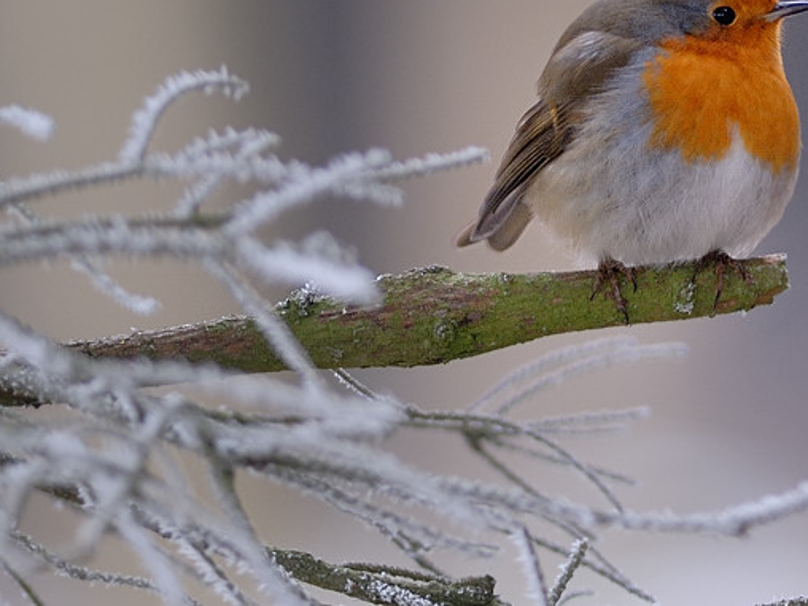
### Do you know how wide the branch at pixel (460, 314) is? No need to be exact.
A gripper closing on the branch at pixel (460, 314) needs an opening of about 23 millimeters.

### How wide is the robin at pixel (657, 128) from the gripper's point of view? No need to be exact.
To fit around the robin at pixel (657, 128), the fingers should spread 88 millimeters.

